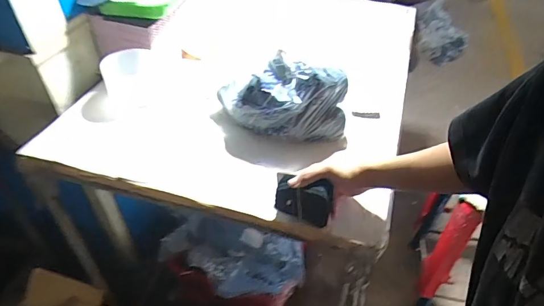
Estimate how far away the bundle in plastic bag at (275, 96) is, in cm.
79.5
